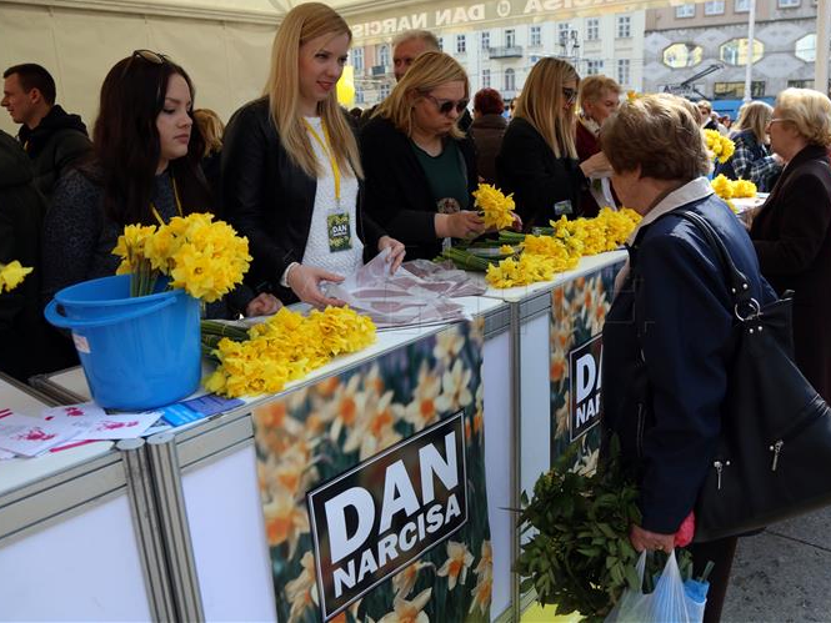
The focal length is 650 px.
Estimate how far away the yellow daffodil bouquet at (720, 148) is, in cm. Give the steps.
Endpoints: (716, 130), (717, 163)
True size ~ 21.5 cm
Apparent size = sqrt((717 - 716)**2 + (163 - 130)**2) = 33 px
Depth = focal length * true size / apparent size = 650 * 21.5 / 33 = 423.5 cm
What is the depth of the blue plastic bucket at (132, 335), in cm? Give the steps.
Endpoints: (44, 317), (201, 317)
True size ~ 29.3 cm
Apparent size = 201 - 44 = 157 px
Depth = focal length * true size / apparent size = 650 * 29.3 / 157 = 121.3 cm
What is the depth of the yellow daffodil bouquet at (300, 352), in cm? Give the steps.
Endpoints: (204, 388), (359, 313)
True size ~ 38.5 cm
Apparent size = sqrt((359 - 204)**2 + (388 - 313)**2) = 172 px
Depth = focal length * true size / apparent size = 650 * 38.5 / 172 = 145.5 cm
